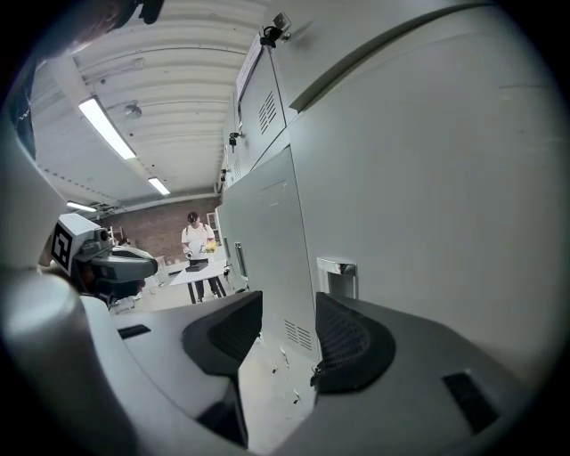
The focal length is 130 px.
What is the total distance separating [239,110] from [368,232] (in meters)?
0.511

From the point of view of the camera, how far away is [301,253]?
19.1cm

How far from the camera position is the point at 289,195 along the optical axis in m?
0.190

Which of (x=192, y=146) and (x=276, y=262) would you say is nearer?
(x=276, y=262)

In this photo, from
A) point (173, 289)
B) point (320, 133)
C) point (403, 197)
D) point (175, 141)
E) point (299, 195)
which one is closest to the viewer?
point (403, 197)

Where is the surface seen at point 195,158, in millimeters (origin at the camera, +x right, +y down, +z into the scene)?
(-2024, -1544, 2485)

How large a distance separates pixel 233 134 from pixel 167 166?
11.099 feet

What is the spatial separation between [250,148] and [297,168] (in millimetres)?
215

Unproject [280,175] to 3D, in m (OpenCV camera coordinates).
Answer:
(-0.008, -0.078, 0.197)

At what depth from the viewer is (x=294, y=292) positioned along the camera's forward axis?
219 mm

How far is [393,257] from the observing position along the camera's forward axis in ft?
0.276

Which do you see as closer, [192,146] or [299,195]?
[299,195]

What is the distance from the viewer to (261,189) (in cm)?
23.7

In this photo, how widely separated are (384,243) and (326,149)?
101mm

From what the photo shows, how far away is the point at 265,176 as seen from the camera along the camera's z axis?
0.222 meters

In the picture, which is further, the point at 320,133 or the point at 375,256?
the point at 320,133

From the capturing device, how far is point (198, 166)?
9.382ft

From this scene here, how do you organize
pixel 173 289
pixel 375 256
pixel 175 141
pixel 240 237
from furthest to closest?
pixel 173 289, pixel 175 141, pixel 240 237, pixel 375 256

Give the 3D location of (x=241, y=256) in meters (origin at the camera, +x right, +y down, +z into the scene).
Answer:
(-0.118, 0.080, 0.345)

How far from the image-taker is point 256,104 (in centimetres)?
23.9

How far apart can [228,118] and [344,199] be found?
2.267ft

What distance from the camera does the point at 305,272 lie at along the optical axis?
19.1 centimetres

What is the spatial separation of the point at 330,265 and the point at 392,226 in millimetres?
79
